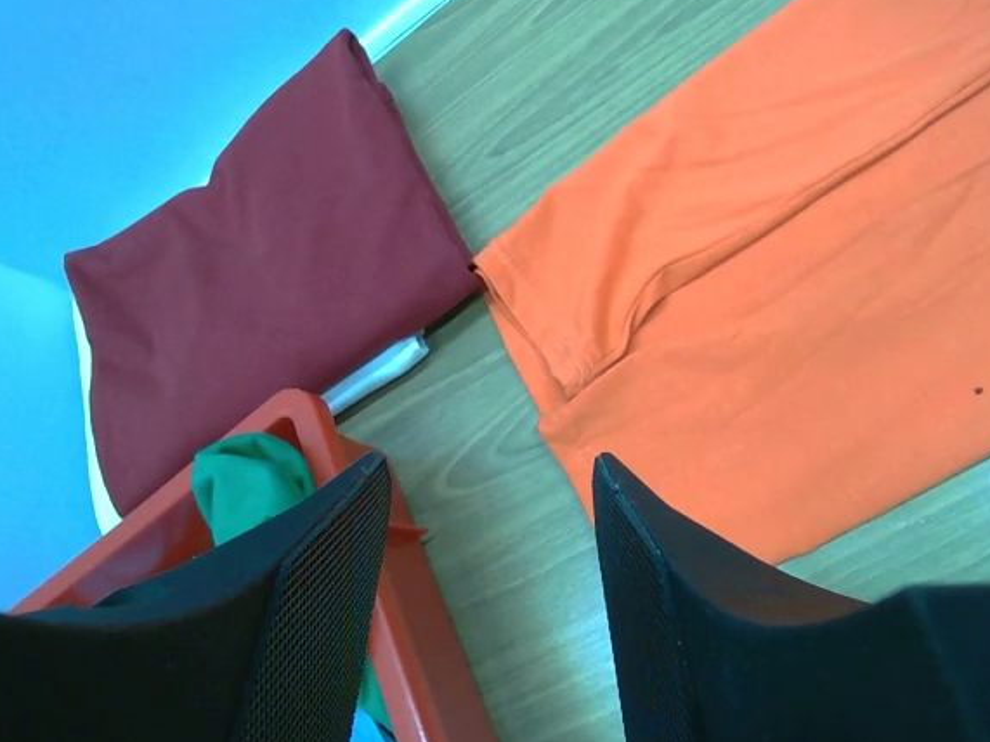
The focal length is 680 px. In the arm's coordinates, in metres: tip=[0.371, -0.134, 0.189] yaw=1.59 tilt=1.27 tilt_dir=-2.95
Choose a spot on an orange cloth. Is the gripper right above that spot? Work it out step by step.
Orange cloth: pixel (791, 299)
Where the gripper would land: (687, 549)
Gap right in the picture ≈ 0.056 m
Gap up in the picture ≈ 0.104 m
Picture right, in the arm's axes = (cos(yaw), sin(yaw)) = (cos(1.59), sin(1.59)) = (-0.019, 1.000)
Picture up, in the arm's axes = (-sin(yaw), cos(yaw)) = (-1.000, -0.019)
Move = gap right * picture right + gap up * picture up = 0.056 * (-0.019, 1.000) + 0.104 * (-1.000, -0.019) = (-0.105, 0.054) m
Goal = tip + move = (0.371, -0.134) + (-0.105, 0.054) = (0.266, -0.080) m
Distance to move = sqrt((-0.105)^2 + 0.054^2) = 0.118 m
Lined up (within 0.02 m)? 0.118 >= 0.02, so no
